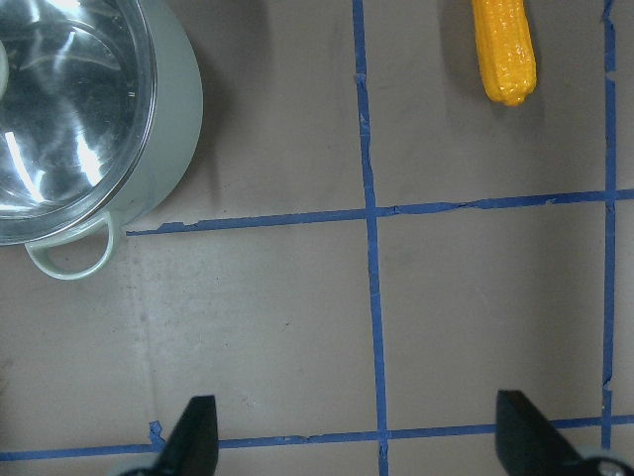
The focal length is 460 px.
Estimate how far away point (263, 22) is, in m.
0.434
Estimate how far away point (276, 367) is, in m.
0.479
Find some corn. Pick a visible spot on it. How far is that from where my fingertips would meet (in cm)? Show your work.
Where the fingertips would meet: at (354, 407), depth ≈ 16.0 cm
Corn: at (502, 50), depth ≈ 39.9 cm
Forward = object depth - fingertip depth = 39.9 - 16.0 = 23.9 cm
Right of the fingertips ≈ 14.6 cm
Down from the fingertips ≈ -22.1 cm
Distance = √(forward² + right² + down²) = √(23.9² + 14.6² + (-22.1)²) = 35.7 cm
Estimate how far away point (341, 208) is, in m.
0.456
